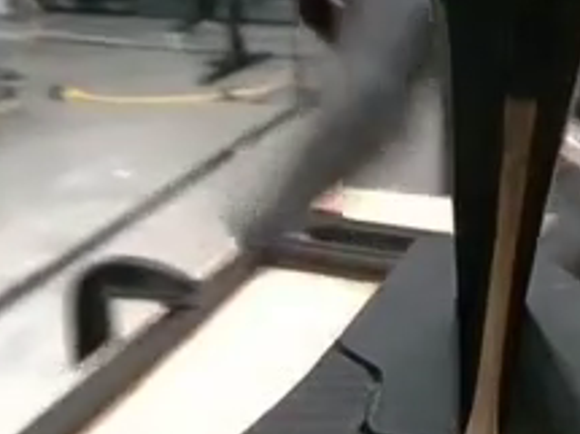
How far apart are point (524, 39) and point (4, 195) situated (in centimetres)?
323.5

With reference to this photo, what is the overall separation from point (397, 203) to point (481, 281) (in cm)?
77.3

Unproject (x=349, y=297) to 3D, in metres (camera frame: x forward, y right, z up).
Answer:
(0.674, 0.047, -0.061)

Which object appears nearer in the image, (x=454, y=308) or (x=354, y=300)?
(x=454, y=308)

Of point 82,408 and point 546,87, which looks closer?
point 546,87

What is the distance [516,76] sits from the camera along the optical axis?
62mm

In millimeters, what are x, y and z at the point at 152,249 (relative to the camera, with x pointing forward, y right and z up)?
(2676, -397, -90)

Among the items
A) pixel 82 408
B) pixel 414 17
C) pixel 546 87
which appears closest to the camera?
pixel 546 87

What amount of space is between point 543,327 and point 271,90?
4.10 metres

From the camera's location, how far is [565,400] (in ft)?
0.23

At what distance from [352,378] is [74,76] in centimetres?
456.5

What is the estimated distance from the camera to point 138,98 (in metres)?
4.21

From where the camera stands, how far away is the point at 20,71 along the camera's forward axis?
15.004 feet

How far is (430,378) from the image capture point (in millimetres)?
70

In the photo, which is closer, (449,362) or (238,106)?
(449,362)

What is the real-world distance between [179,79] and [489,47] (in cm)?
438.7

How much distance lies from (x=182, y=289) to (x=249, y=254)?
0.300 feet

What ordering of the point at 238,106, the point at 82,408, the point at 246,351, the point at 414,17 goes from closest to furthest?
1. the point at 414,17
2. the point at 82,408
3. the point at 246,351
4. the point at 238,106

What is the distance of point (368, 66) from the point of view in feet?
0.74

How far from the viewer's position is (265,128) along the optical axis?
3.70 m

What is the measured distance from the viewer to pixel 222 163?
334.7 cm

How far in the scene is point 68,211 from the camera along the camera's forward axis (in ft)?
9.78

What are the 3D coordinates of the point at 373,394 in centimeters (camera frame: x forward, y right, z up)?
(6.8, 0.7, -1.3)
